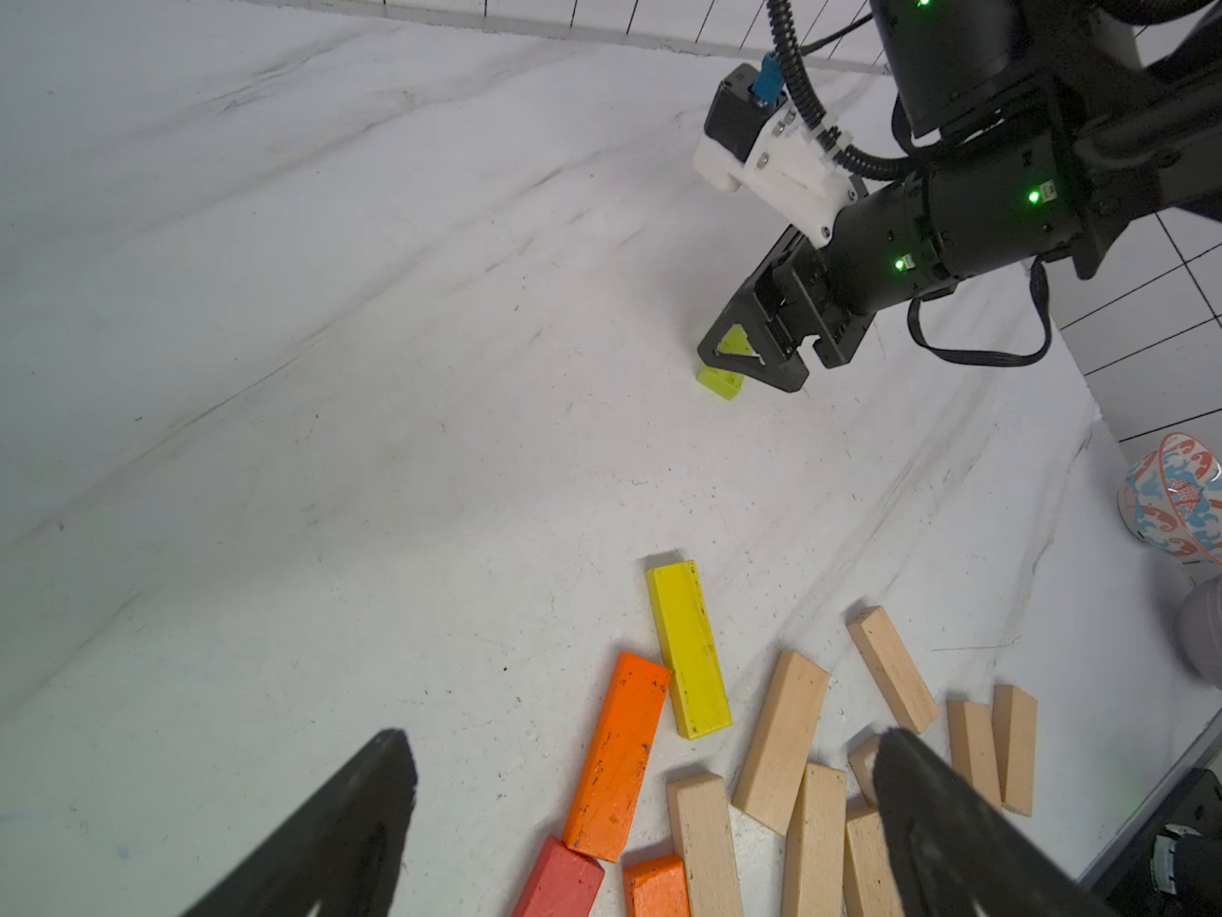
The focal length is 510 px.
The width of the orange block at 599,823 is 1.3 inches.
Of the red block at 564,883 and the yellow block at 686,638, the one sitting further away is the yellow block.
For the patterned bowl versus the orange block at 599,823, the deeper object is the patterned bowl.
